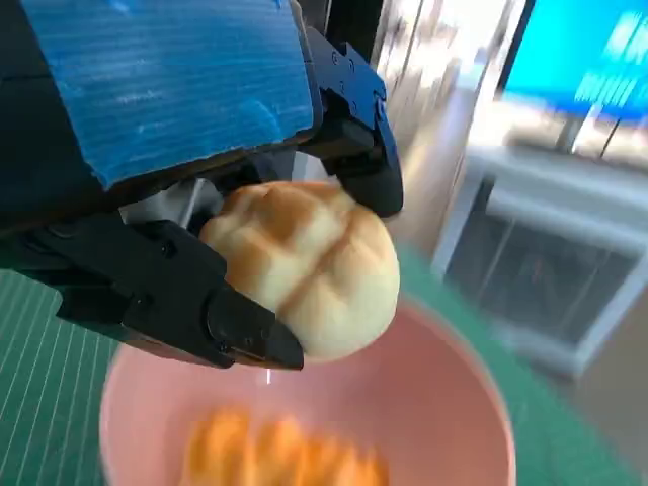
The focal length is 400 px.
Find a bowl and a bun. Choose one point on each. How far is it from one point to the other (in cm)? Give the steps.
Bowl: pixel (415, 397), depth ~ 24.3 cm
Bun: pixel (309, 253), depth ~ 11.4 cm
Offset across the image ~ 10.9 cm
Depth offset = 24.3 - 11.4 = 12.9 cm
Total distance = sqrt(offset across the image**2 + depth offset**2) = sqrt(10.9**2 + 12.9**2) = 16.9 cm
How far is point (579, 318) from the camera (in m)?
1.09
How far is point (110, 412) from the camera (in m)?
0.16
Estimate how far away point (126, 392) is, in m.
0.17
